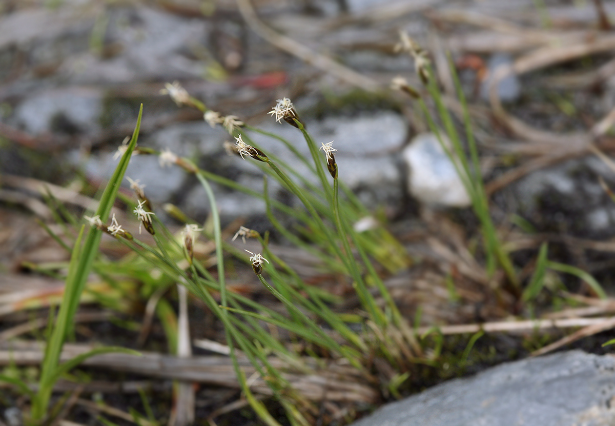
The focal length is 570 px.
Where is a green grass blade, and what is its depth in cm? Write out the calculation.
Position in the image: (78, 279)
Endpoints: (34, 420), (142, 107)
Size in pixels = √((142 − 34)² + (420 − 107)²) = 331 px
Actual size ≈ 8.4 cm
Distance = focal length × actual size ÷ size in pixels = 570 × 8.4 ÷ 331 = 14.5 cm
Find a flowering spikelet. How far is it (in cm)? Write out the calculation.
Position in the image: (415, 55)
Endpoints: (400, 31), (428, 80)
Size in pixels = √((428 − 400)² + (80 − 31)²) = 56 px
Actual size ≈ 1.4 cm
Distance = focal length × actual size ÷ size in pixels = 570 × 1.4 ÷ 56 = 14.2 cm
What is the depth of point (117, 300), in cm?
18.1
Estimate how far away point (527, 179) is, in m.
0.204
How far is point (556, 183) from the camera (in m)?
0.201
